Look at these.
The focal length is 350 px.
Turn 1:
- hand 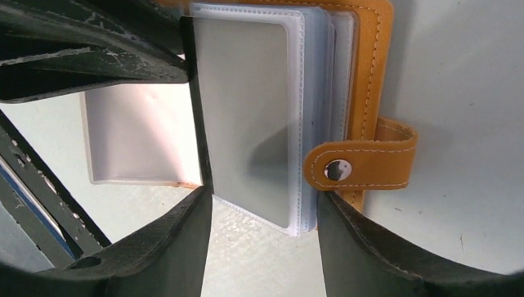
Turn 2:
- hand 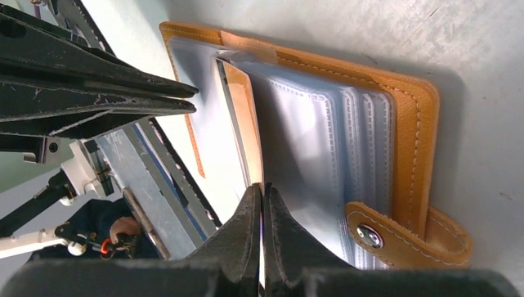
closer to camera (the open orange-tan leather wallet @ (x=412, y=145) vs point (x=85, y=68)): The open orange-tan leather wallet @ (x=412, y=145).
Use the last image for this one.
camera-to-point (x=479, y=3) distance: 7.1 cm.
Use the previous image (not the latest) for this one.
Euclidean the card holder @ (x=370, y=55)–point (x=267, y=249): 12.6 cm.
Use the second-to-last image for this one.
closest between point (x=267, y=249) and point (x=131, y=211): Point (x=267, y=249).
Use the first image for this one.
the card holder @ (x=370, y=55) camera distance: 12.0 cm.
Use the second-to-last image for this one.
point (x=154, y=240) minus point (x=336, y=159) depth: -3.5 cm.
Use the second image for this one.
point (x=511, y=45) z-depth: 7.0 cm.
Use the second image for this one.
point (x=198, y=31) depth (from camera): 16.8 cm.
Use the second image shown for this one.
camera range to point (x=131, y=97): 16.7 cm.
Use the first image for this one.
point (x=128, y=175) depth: 19.9 cm.
